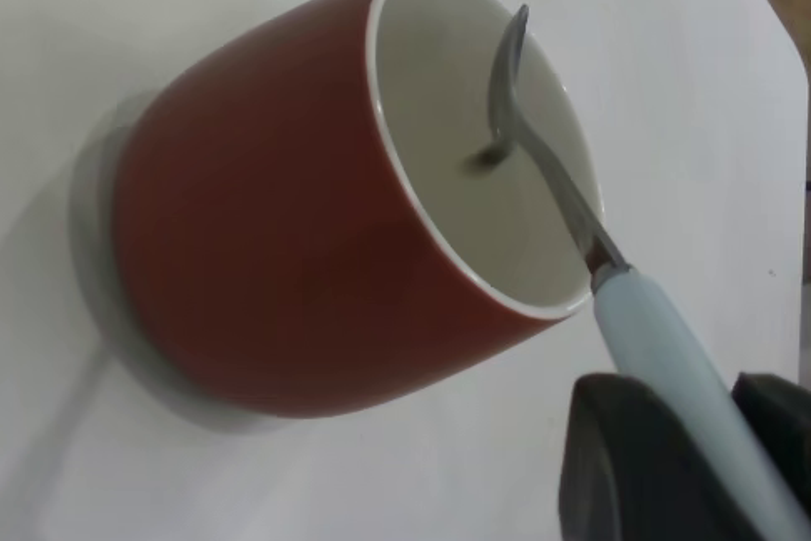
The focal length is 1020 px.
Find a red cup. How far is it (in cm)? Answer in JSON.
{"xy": [277, 257], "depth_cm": 20.0}
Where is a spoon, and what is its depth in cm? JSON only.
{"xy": [676, 341], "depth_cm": 12.7}
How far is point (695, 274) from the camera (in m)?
0.463
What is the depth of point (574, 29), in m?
0.461
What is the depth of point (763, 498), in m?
0.112
